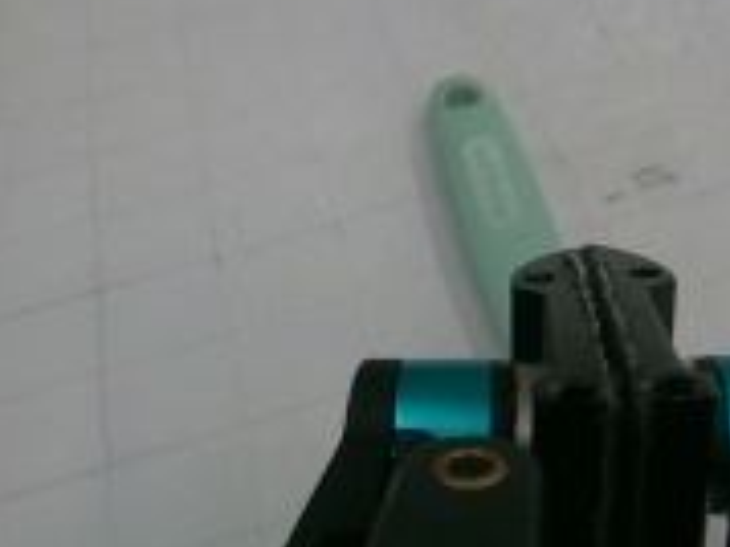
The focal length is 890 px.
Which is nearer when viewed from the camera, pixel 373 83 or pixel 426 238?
pixel 426 238

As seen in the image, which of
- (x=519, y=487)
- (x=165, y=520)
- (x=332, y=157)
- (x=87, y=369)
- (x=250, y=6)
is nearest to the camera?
(x=519, y=487)

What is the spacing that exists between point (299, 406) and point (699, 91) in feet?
0.345

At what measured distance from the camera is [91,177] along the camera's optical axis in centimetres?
20.1

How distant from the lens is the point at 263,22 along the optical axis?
225mm

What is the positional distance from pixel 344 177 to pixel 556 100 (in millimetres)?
48

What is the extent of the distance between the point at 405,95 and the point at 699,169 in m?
0.067

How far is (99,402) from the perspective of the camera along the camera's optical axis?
0.163m

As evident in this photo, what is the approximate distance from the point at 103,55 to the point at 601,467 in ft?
0.618

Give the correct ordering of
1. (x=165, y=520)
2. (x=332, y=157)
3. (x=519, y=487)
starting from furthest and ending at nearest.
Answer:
(x=332, y=157) → (x=165, y=520) → (x=519, y=487)

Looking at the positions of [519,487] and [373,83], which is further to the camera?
[373,83]

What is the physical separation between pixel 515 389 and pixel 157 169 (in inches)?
5.29

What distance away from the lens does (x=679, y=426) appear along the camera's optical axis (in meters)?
0.071

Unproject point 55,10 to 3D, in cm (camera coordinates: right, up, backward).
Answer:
(-7.9, 6.8, -24.4)

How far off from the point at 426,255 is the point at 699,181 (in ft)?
0.180

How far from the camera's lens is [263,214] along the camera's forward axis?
18.4 centimetres

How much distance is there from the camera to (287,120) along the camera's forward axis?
0.200m

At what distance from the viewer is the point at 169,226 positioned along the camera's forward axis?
187mm

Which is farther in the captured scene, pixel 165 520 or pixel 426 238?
pixel 426 238

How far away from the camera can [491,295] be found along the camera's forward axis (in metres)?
0.157

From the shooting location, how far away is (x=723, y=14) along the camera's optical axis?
195 millimetres

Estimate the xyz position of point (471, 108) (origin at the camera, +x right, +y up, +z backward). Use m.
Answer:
(0.023, 0.035, -0.187)

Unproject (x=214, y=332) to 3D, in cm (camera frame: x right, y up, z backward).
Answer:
(-2.7, -1.1, -16.8)
